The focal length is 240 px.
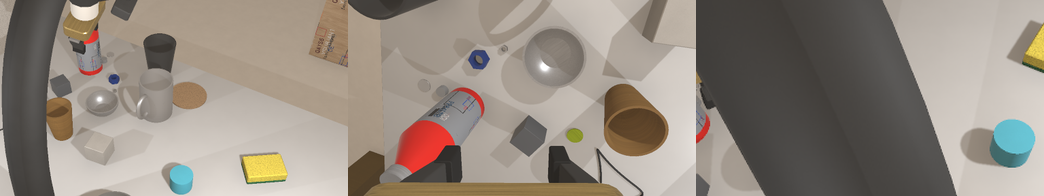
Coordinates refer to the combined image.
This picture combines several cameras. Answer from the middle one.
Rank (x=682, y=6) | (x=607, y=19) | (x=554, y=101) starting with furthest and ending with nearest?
1. (x=554, y=101)
2. (x=607, y=19)
3. (x=682, y=6)

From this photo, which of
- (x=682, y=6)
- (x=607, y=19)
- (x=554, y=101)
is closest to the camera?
(x=682, y=6)

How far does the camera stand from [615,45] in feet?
1.019

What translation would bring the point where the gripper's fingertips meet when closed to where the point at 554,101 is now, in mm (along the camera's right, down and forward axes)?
(62, -40, 195)

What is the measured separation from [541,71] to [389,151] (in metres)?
0.368

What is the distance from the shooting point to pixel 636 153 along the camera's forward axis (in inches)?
10.76

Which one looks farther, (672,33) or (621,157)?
(621,157)

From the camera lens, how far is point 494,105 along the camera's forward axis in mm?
387

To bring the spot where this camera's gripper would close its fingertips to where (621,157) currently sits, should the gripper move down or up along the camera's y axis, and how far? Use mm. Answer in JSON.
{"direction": "down", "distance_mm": 49}

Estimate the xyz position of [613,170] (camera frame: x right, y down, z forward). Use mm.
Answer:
(152, 121, 394)

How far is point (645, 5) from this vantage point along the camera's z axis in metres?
0.284

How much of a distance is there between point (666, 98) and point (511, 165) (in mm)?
275

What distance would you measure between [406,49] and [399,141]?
0.556 feet

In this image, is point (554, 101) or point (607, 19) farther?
point (554, 101)

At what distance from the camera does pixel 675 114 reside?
33.3 centimetres

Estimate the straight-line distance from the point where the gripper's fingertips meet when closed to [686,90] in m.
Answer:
0.282

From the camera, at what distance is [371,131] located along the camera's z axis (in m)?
1.486

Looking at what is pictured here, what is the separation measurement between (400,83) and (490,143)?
0.187m

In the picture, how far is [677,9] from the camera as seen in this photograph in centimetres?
24.0

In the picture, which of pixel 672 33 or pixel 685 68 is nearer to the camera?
pixel 672 33

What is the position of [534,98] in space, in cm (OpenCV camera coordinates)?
(1.9, 0.0, 36.7)

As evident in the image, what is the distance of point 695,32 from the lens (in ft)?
0.803

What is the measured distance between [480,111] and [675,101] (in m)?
0.283

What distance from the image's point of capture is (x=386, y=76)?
40.8 centimetres

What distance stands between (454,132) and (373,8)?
16.6 centimetres

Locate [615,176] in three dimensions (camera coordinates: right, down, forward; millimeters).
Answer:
(157, 133, 398)
